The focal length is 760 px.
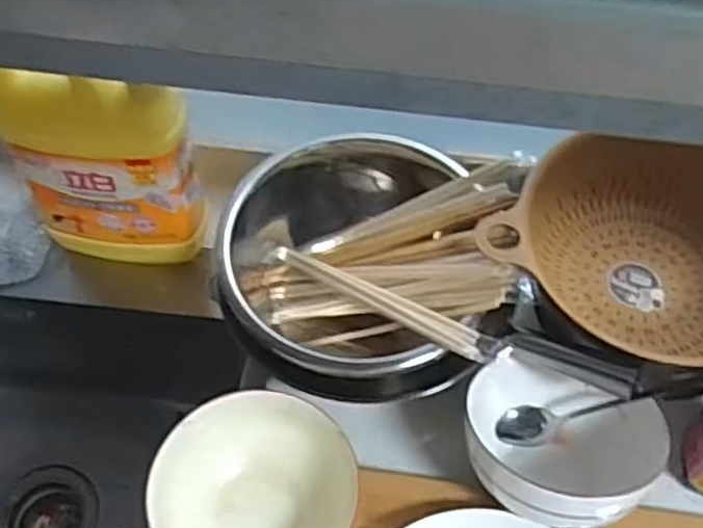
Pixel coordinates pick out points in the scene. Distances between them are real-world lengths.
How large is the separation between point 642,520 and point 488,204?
0.294m

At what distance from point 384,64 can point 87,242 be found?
526 millimetres

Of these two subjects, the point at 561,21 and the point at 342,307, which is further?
the point at 342,307

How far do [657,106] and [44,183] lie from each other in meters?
0.540

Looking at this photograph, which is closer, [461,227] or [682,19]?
[682,19]

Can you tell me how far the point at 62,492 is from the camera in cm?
84.6

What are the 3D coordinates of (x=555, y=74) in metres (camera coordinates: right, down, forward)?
(0.068, -0.063, 0.254)

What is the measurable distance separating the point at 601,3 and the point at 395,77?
0.075m

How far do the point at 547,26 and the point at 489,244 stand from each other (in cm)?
34.0

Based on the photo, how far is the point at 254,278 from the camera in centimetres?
69.1

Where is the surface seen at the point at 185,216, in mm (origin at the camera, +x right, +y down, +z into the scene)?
(-147, -42, 686)

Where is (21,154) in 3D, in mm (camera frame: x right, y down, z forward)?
(-265, -88, 627)

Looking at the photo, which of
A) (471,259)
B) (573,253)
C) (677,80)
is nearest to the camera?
(677,80)

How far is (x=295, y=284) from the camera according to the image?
0.696 meters

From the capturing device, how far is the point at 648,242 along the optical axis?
2.255ft

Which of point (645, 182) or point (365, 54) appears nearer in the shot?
point (365, 54)

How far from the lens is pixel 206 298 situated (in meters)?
0.711

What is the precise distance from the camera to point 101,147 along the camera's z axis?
61.1cm

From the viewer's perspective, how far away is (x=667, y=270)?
67.2cm

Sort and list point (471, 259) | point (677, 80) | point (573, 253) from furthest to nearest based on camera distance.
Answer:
point (573, 253) → point (471, 259) → point (677, 80)

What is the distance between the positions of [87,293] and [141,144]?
21.2cm

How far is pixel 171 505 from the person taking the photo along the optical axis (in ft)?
1.880

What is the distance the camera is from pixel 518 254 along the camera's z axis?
589 millimetres
